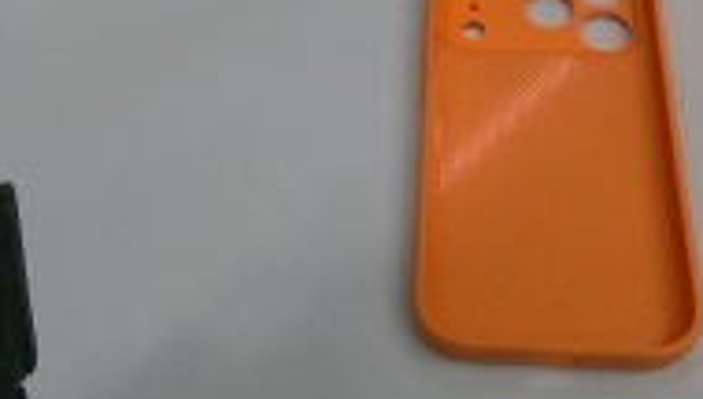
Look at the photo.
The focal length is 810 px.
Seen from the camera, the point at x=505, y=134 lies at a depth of 9.8 in.
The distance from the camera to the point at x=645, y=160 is 9.5 in.
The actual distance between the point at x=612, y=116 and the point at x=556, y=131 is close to 0.7 in.
